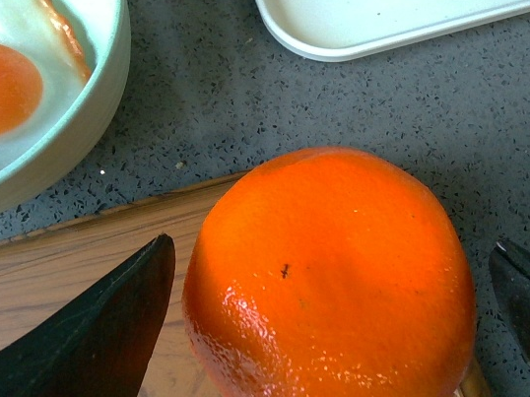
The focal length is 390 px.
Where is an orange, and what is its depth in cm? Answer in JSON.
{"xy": [328, 269], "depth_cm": 7.8}
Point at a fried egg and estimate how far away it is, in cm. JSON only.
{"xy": [38, 72], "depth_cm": 14.7}
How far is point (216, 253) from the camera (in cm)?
8.4
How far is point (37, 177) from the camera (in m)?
0.11
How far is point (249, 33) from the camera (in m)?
0.18
